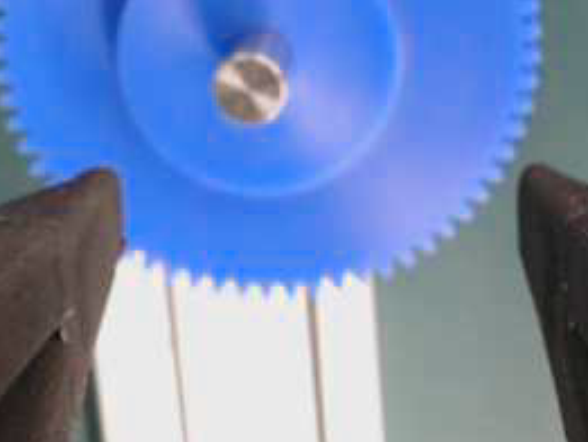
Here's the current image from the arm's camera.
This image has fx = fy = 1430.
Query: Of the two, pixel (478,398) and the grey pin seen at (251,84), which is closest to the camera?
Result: grey pin seen at (251,84)
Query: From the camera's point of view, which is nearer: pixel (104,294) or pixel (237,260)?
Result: pixel (104,294)
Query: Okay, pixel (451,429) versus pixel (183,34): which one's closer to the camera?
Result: pixel (183,34)
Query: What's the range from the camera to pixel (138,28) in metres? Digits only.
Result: 0.258
